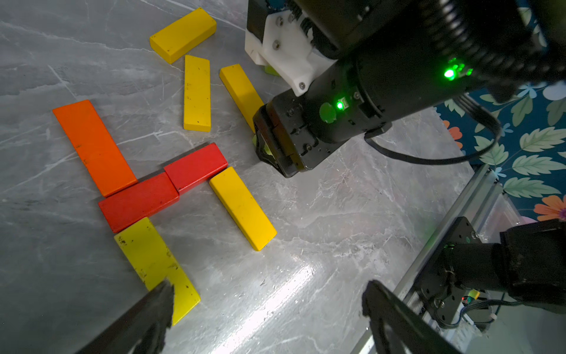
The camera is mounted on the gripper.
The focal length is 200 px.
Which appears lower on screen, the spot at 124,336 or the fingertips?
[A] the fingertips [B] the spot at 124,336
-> [B] the spot at 124,336
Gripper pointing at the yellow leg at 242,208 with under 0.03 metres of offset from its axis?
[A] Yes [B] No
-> [B] No
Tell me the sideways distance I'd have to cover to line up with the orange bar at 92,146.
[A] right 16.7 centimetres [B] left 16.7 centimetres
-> [B] left 16.7 centimetres
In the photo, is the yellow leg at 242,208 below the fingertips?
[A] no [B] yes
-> [A] no
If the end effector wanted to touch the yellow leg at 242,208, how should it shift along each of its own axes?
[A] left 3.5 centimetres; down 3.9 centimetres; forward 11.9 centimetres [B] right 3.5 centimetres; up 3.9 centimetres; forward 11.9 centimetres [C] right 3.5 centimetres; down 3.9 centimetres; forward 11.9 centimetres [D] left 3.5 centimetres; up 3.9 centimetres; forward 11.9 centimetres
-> [A] left 3.5 centimetres; down 3.9 centimetres; forward 11.9 centimetres
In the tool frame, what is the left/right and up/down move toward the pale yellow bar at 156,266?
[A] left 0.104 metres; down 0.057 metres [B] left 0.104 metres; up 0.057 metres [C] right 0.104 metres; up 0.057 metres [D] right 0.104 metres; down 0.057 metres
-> [A] left 0.104 metres; down 0.057 metres
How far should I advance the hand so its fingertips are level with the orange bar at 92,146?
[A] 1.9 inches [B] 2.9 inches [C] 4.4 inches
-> [C] 4.4 inches
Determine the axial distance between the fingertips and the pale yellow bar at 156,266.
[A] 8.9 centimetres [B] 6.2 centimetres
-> [B] 6.2 centimetres
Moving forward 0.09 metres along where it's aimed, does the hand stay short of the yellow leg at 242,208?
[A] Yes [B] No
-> [A] Yes
